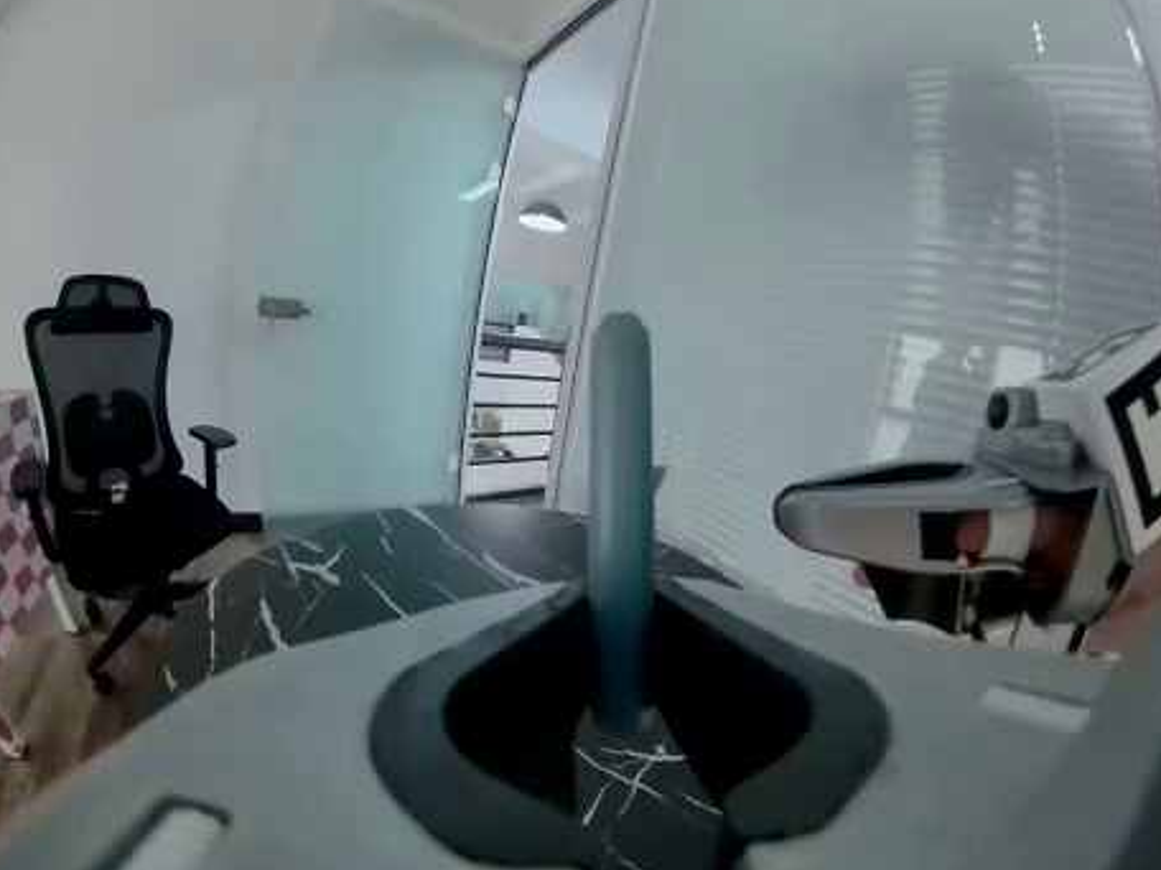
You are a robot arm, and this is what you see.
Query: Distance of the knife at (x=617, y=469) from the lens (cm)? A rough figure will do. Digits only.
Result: 9
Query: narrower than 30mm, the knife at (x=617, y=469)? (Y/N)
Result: Y
